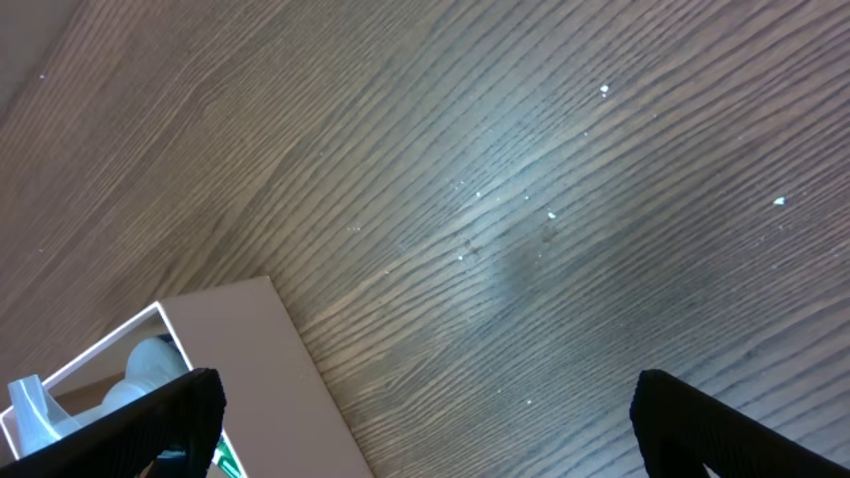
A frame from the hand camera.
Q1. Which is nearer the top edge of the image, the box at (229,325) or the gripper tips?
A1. The box at (229,325) is closer to the top edge than the gripper tips.

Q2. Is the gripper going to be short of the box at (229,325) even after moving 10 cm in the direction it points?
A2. yes

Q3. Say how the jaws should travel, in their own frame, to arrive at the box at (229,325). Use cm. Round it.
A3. It's 13 cm to the left, 11 cm down and 17 cm forward in the gripper's frame.

